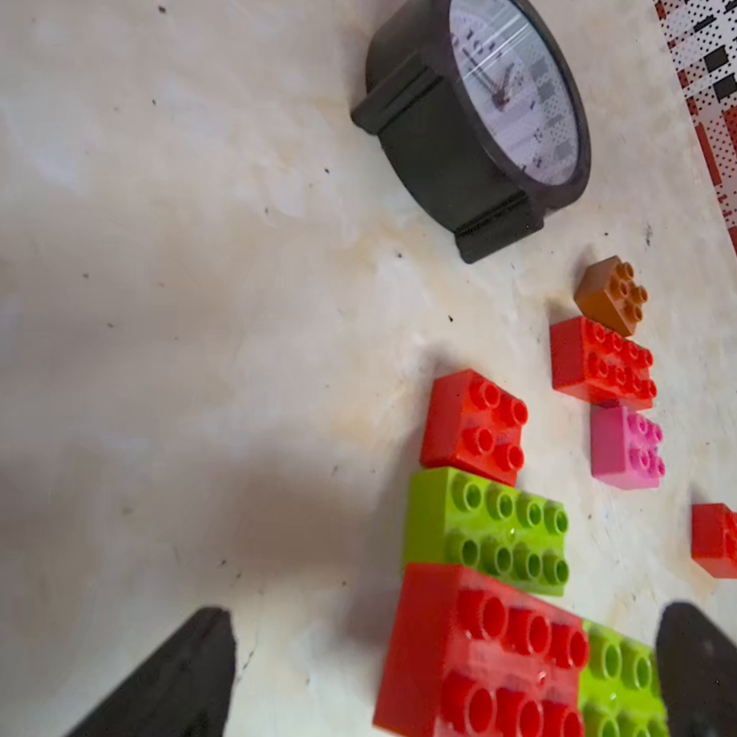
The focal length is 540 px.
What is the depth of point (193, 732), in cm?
8.2
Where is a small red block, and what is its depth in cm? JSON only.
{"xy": [720, 535], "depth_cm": 31.3}
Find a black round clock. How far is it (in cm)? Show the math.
Position in the image: (463, 164)
Endpoints: (399, 9), (557, 207)
Apparent span = √((557 − 399)² + (207 − 9)²) = 253 px
Physical span ≈ 9.6 cm
Distance = focal length × physical span / apparent span = 540 × 9.6 / 253 = 20.5 cm
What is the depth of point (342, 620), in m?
0.158
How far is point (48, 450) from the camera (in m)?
0.119
